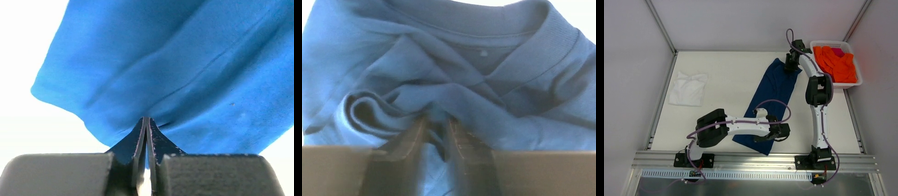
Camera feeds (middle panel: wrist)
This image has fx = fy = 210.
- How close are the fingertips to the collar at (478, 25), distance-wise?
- Distance from the claw tips to the collar at (478, 25) is estimated at 65mm.
